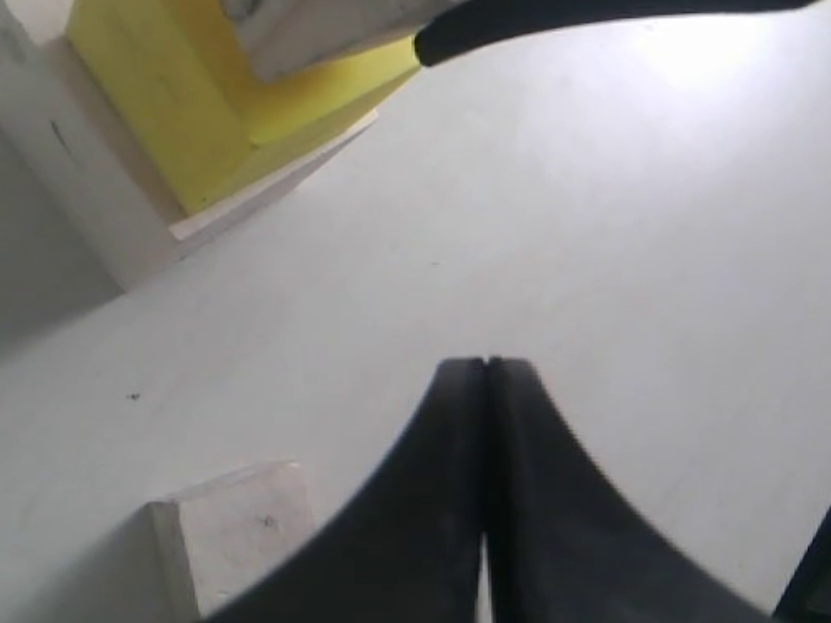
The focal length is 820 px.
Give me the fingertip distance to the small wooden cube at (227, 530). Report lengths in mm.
167 mm
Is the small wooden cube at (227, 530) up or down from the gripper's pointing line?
down
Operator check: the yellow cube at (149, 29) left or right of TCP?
left
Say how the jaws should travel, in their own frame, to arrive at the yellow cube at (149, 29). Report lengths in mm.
78 mm to the left / 42 mm up / 89 mm forward
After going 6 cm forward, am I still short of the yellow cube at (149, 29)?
yep
